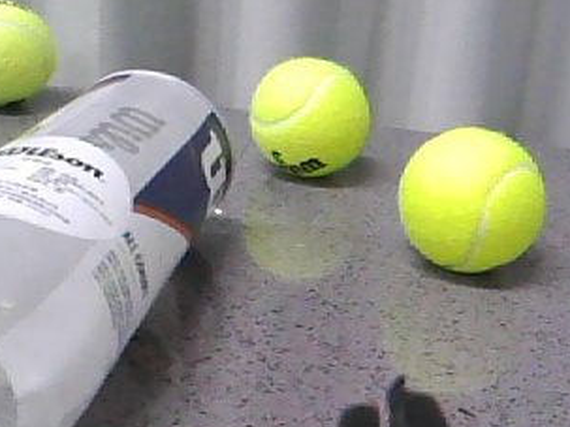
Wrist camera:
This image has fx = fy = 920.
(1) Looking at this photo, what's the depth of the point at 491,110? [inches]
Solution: 26.0 in
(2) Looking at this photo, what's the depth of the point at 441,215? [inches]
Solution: 15.6 in
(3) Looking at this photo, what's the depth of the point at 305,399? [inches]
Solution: 12.2 in
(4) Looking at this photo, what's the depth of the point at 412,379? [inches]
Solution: 12.9 in
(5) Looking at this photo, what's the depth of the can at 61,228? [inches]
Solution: 10.6 in
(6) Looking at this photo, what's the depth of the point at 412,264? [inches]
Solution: 16.7 in
